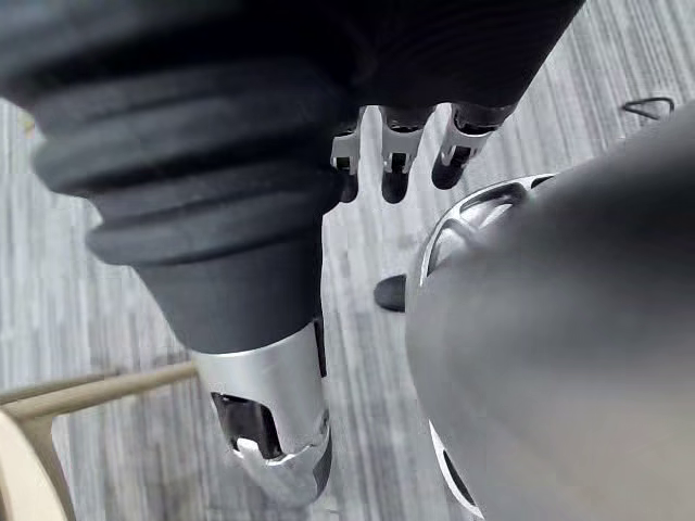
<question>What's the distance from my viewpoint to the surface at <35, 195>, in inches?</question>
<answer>42.0in.</answer>
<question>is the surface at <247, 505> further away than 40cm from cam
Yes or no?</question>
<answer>yes</answer>
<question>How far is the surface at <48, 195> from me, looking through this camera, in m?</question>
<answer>1.042m from the camera.</answer>
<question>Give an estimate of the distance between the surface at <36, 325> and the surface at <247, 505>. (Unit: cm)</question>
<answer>Approximately 85.1cm.</answer>
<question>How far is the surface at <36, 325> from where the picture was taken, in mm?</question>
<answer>Estimated at 1000mm.</answer>
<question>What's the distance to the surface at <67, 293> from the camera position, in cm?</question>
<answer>Roughly 96.3cm.</answer>
